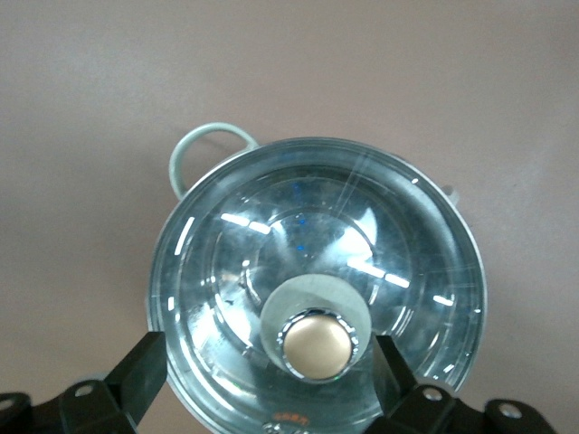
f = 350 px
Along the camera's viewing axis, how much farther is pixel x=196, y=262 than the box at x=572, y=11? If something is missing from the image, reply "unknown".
unknown
At which pixel can you see the copper knob, and how far away, in millimetres? If something is missing from the image, reply "unknown".
x=317, y=345, 190 mm
Give me the range from the camera to pixel x=524, y=16.
352 mm
